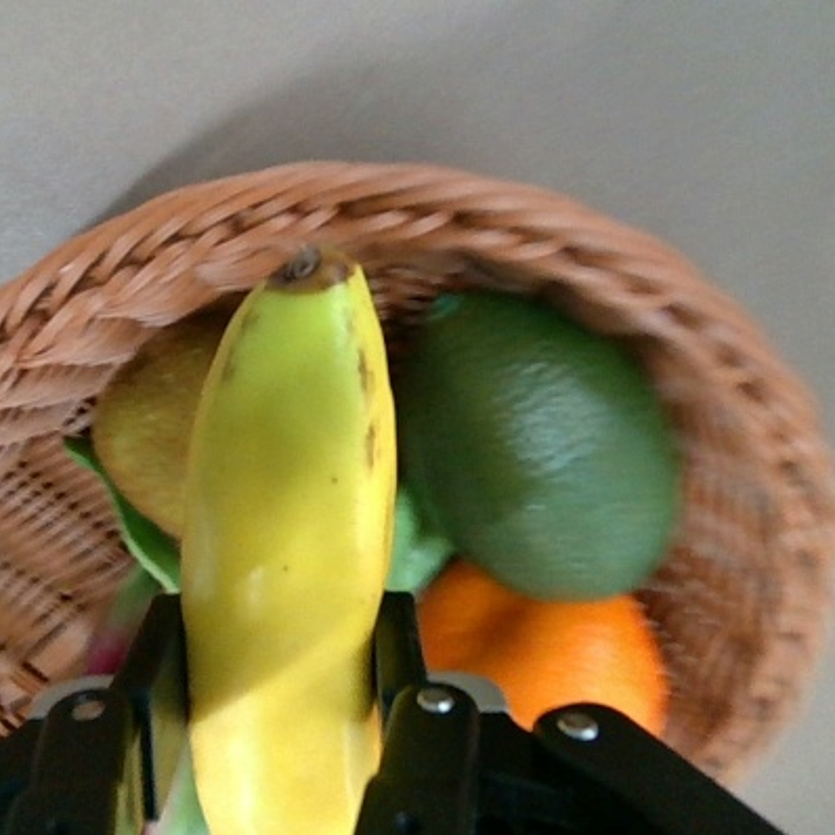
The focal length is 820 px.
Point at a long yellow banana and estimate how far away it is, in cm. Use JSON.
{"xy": [290, 481], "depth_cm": 13.1}
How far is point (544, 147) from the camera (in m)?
0.23
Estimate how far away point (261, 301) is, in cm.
13.4
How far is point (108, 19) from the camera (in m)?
0.21
